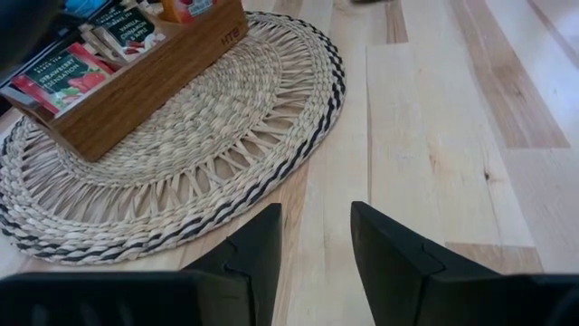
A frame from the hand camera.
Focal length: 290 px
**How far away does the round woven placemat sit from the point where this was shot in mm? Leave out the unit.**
255

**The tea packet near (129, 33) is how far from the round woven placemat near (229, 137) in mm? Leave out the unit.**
163

